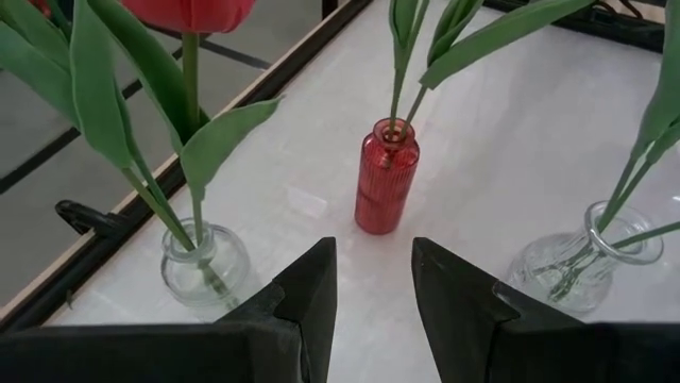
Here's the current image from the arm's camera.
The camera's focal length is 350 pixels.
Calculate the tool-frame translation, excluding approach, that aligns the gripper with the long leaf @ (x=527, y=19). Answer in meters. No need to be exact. Right 0.08 meters, up 0.08 meters.
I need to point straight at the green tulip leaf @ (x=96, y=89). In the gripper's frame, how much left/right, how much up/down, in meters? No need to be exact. Left 0.11 meters, up 0.05 meters.
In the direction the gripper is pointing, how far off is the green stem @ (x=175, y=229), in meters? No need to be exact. Approx. 0.10 meters.
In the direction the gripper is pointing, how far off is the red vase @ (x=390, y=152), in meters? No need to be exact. Approx. 0.19 meters.
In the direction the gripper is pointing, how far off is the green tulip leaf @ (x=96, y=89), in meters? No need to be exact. Approx. 0.05 meters.
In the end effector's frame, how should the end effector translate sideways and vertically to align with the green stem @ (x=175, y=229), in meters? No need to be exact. Left 0.12 meters, down 0.04 meters.
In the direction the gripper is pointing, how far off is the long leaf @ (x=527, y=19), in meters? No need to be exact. Approx. 0.09 meters.
